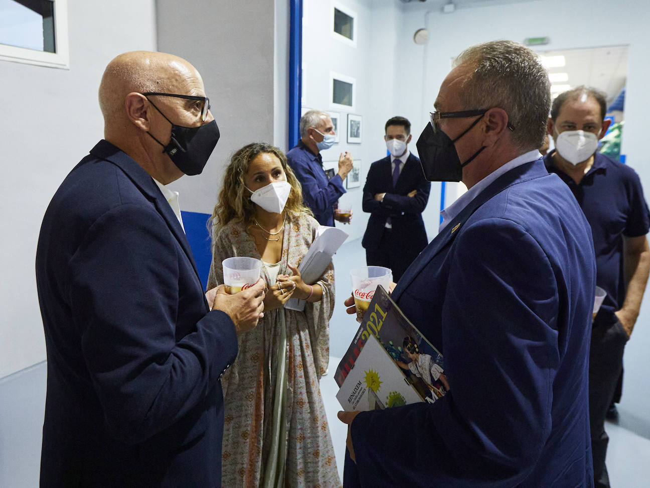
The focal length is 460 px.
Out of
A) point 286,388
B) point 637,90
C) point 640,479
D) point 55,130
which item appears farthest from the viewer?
point 637,90

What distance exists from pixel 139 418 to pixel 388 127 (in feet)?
12.2

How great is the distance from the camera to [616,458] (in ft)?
8.57

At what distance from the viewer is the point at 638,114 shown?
23.2ft

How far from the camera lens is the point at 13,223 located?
3.40 m

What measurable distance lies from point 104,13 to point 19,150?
135 centimetres

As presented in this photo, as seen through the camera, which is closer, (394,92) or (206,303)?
(206,303)

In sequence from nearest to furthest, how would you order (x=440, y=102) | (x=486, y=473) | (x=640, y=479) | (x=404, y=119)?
(x=486, y=473) → (x=440, y=102) → (x=640, y=479) → (x=404, y=119)

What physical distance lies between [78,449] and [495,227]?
1090 mm

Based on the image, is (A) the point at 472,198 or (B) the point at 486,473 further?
(A) the point at 472,198

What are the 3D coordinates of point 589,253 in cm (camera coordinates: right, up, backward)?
(58, -2, -100)

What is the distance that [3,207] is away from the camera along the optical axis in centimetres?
332

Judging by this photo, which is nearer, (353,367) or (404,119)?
(353,367)

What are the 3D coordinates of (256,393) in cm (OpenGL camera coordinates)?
(-30, -65, -202)

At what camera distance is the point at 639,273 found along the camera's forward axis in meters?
2.29

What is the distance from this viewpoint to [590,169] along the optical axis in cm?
215

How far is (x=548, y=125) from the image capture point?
2.30 m

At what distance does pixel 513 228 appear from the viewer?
30.5 inches

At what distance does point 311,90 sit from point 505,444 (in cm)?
577

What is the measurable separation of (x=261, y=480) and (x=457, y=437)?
5.15ft

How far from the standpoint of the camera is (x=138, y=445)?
112 centimetres

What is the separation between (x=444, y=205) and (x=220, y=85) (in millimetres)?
4822

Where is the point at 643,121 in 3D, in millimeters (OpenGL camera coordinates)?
(4901, 1878, -7033)
